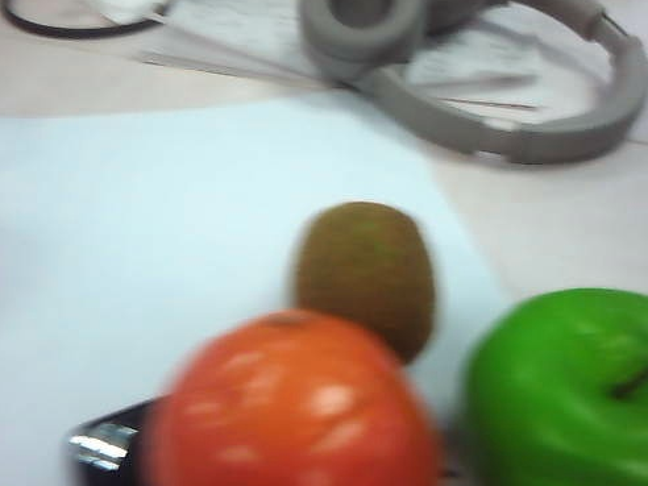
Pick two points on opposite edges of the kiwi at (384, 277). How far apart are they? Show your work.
True size ≈ 5.3 cm
Edge pixels: (306, 236), (434, 303)
Size in pixels = sqrt((434 - 306)^2 + (303 - 236)^2) = 144 px
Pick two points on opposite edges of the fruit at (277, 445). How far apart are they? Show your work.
True size ≈ 7.6 cm
Edge pixels: (146, 445), (439, 445)
Size in pixels = 439 - 146 = 293 px
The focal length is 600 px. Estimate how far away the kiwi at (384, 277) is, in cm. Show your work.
Depth = focal length * true size / size in pixels = 600 * 5.3 / 144 = 22.1 cm
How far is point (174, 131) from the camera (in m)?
0.352
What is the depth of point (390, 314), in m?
0.205
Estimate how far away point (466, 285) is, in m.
0.270
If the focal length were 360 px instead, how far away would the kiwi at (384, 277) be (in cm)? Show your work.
Depth = focal length * true size / size in pixels = 360 * 5.3 / 144 = 13.2 cm
